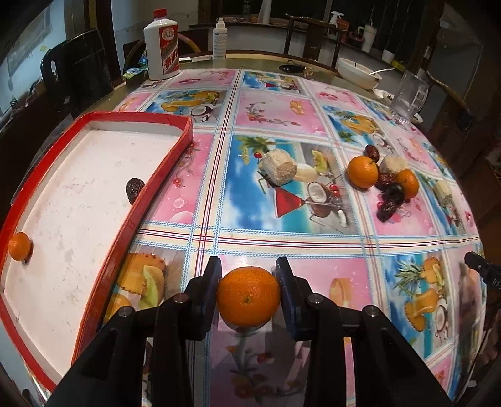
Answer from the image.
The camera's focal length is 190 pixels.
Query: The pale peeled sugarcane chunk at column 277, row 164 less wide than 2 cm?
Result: no
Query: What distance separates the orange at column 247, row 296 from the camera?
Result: It's 9 cm away.
